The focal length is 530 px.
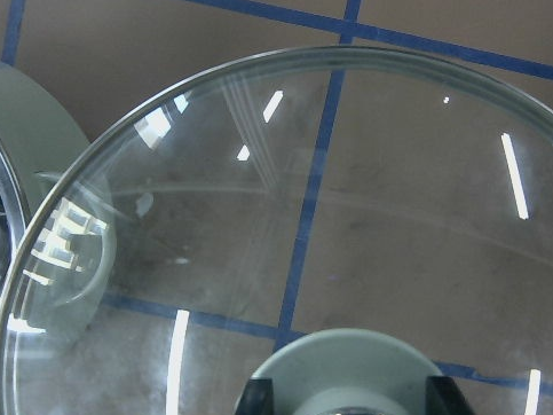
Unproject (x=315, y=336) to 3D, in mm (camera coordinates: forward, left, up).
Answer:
(151, -11, -37)

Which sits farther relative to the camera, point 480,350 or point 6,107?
point 480,350

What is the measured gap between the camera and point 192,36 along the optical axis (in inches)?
15.54

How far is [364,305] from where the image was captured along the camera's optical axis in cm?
37.4

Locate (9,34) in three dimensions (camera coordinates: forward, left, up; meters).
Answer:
(0.403, 0.196, 0.127)

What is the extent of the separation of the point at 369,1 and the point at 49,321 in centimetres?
30.8

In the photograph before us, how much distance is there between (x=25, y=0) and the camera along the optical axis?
15.74 inches

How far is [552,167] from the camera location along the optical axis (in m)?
0.197

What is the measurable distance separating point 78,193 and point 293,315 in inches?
8.62

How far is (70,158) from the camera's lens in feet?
1.150

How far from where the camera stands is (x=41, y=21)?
400mm

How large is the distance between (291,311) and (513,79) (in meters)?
0.237

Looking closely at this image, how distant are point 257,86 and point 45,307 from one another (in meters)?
0.112

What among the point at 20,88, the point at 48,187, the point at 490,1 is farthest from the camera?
the point at 490,1

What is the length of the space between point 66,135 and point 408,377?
298 millimetres

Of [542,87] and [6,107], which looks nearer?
[6,107]

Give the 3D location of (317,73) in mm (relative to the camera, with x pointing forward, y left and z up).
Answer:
(197, -15, 50)

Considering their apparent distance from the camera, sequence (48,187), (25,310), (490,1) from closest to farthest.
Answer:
(25,310), (48,187), (490,1)

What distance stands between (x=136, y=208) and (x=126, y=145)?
1.20 inches

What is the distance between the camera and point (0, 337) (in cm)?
18.7

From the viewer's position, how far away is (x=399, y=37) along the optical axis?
0.386 m

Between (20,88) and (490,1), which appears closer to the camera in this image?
(20,88)

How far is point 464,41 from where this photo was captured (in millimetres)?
384
